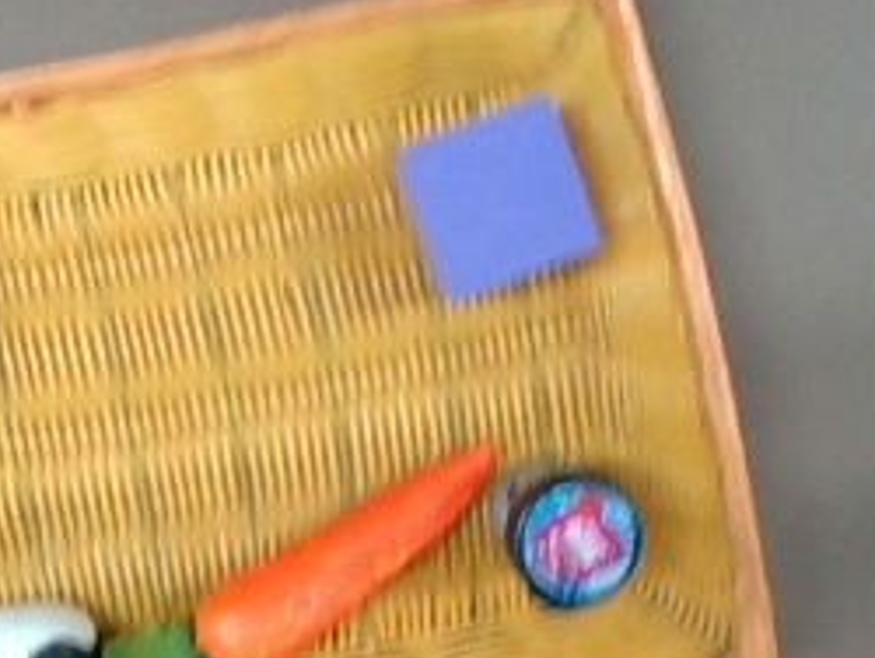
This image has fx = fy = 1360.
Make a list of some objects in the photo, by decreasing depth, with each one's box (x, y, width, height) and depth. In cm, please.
1. blue square block: [396, 94, 206, 207], 50.0 cm
2. small round tin: [494, 466, 146, 143], 48.9 cm

